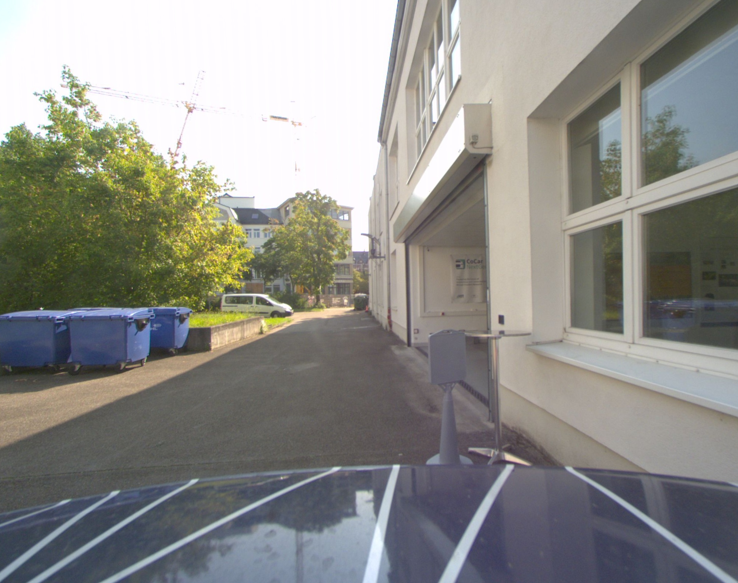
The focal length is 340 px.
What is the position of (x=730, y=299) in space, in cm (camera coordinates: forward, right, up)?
(387, 460, -10)

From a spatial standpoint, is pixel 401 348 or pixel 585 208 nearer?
pixel 585 208

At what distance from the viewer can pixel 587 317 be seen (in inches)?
117

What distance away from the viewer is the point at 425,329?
1008 cm

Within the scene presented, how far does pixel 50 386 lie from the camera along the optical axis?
289 inches

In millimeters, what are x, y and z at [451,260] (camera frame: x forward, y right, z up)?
(10164, 2608, 948)

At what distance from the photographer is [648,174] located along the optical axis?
6.74 feet

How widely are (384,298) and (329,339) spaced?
4.79m

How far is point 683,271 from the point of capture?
12.6 ft

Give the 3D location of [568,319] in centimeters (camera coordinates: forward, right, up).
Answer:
(291, 183, -25)

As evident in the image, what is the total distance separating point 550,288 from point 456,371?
1.19 m

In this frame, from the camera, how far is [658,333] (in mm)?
2057

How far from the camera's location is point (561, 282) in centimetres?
294

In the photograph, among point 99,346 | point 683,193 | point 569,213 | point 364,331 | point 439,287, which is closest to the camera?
point 569,213

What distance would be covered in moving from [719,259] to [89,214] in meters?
14.5

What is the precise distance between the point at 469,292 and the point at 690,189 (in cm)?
652

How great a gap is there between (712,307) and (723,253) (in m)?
0.70

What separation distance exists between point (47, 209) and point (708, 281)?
17.3m

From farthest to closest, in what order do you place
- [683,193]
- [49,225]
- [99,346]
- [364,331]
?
[364,331], [49,225], [99,346], [683,193]

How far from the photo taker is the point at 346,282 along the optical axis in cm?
7356

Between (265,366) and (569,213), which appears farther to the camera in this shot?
(265,366)

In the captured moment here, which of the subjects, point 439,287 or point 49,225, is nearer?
point 439,287

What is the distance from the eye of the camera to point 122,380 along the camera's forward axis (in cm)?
761
